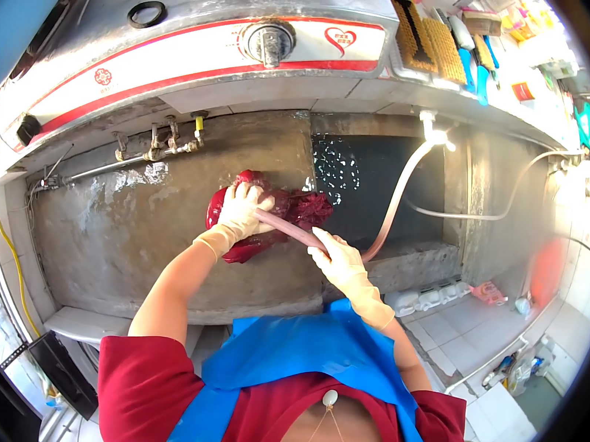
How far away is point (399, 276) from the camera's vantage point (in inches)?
30.39

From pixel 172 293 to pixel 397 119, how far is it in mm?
757

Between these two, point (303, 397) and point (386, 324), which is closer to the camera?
point (303, 397)

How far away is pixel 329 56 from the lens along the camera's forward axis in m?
0.21

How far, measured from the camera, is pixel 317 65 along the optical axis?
22.1 cm

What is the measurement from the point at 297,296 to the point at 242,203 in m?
0.37

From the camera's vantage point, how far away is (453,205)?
777 mm

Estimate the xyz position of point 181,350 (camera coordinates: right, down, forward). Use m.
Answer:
(-0.127, 0.153, 0.208)

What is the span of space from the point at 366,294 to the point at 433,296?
1328 millimetres

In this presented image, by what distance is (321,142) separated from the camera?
2.345ft

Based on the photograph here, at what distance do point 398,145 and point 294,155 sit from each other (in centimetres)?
41.0

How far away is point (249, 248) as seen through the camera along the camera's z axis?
56.5 cm

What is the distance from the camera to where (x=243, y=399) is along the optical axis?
167mm

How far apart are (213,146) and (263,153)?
0.13 m

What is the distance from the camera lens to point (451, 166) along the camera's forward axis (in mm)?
771

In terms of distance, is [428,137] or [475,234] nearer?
[428,137]

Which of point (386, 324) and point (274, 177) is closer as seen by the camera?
point (386, 324)

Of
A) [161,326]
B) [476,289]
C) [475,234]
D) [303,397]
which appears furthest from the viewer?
[476,289]

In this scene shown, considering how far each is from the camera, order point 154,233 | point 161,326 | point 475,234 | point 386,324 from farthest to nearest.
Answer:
point 475,234
point 154,233
point 386,324
point 161,326

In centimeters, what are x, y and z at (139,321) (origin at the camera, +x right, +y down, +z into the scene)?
(-19.3, 13.3, 21.9)

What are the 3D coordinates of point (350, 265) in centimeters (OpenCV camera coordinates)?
(10.0, 7.9, 39.5)

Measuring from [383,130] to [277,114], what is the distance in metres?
0.35

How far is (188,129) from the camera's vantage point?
52.0 cm
